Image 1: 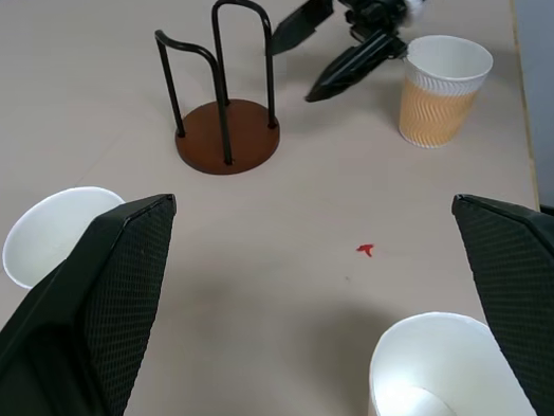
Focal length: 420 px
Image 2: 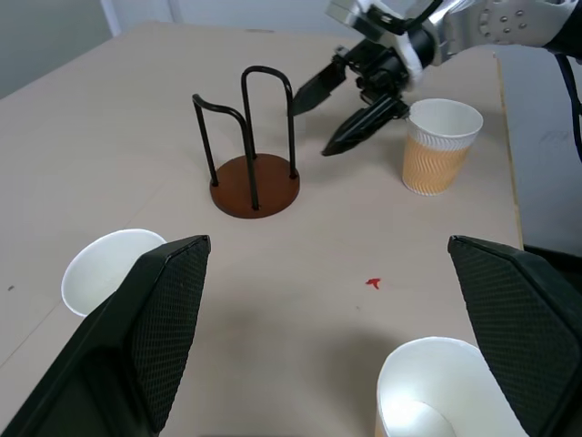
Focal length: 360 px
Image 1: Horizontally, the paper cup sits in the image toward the right.
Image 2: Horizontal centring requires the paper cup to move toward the left.
